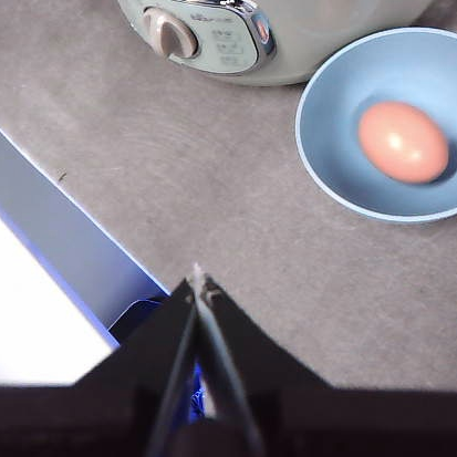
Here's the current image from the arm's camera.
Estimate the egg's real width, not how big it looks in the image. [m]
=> About 0.056 metres
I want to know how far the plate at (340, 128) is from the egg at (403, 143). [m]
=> About 0.046 metres
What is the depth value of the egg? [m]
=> About 0.298 metres
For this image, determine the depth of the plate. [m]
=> About 0.333 metres
